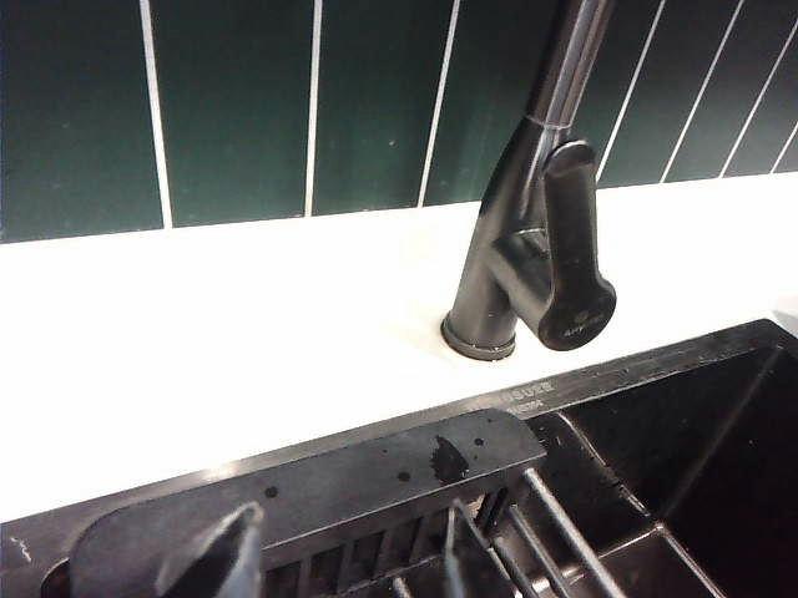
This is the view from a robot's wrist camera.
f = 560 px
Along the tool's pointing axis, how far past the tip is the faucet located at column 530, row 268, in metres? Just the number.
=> 0.193
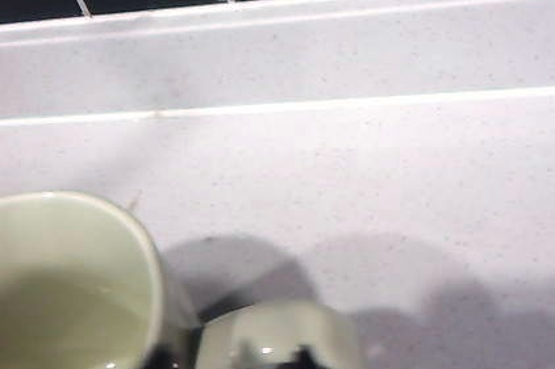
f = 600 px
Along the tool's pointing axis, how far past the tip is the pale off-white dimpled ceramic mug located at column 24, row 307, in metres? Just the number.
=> 0.058
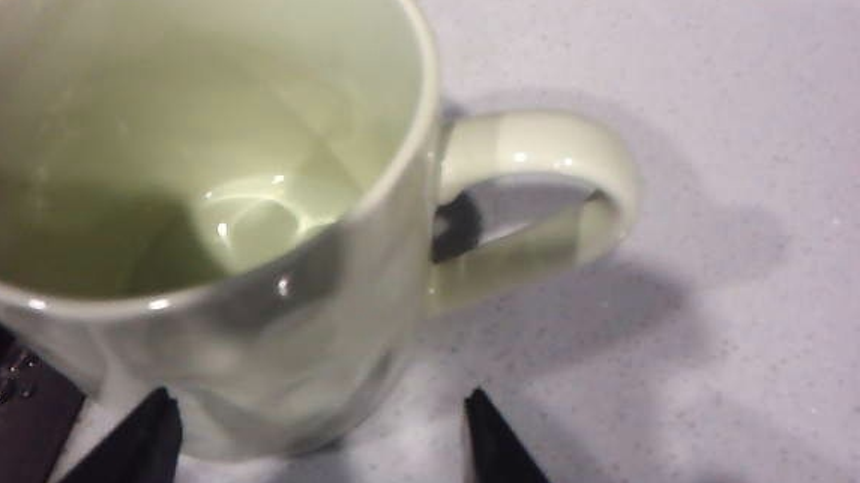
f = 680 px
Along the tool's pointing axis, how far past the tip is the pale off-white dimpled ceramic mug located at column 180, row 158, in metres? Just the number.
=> 0.091
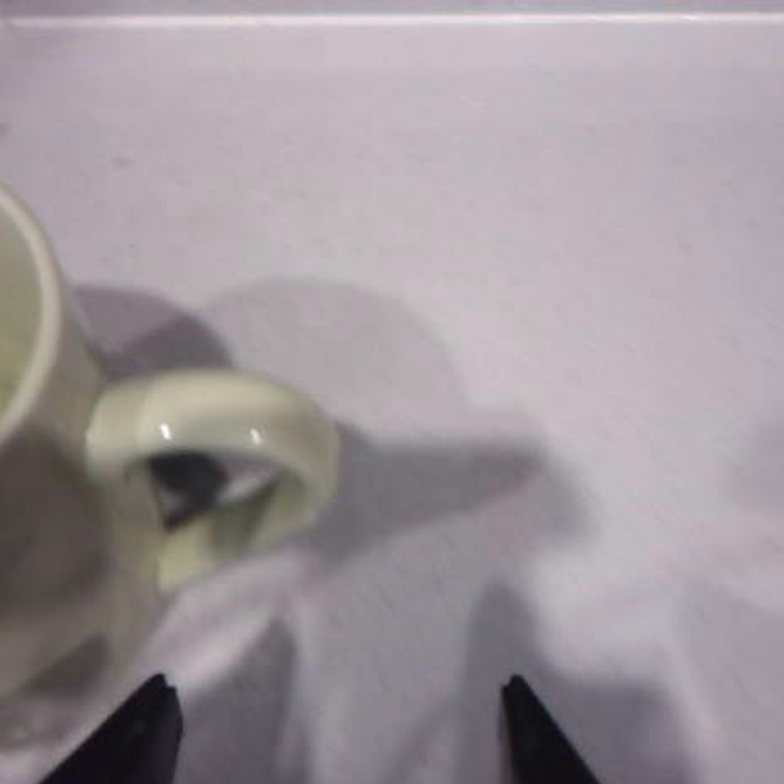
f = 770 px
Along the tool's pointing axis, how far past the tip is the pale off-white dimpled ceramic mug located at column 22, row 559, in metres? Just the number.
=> 0.022
